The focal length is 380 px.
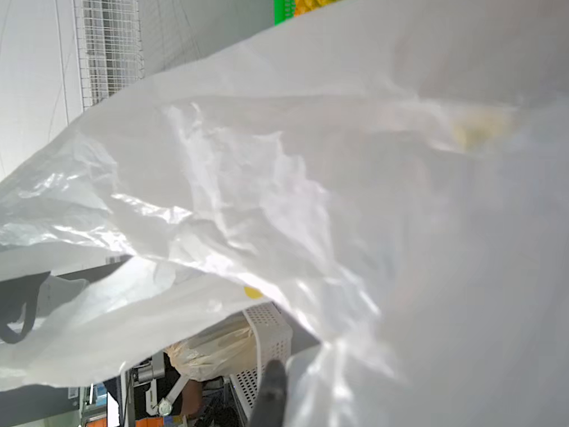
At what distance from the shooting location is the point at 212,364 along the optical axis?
1021 millimetres

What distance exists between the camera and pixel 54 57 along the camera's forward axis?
0.65m

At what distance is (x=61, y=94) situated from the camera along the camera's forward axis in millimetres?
677

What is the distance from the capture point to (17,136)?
2.223ft

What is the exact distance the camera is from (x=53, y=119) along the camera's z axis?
0.69m

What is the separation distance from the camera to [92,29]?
63.9cm

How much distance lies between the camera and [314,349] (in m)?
0.09

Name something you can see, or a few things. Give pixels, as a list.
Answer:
- bag [429,187]
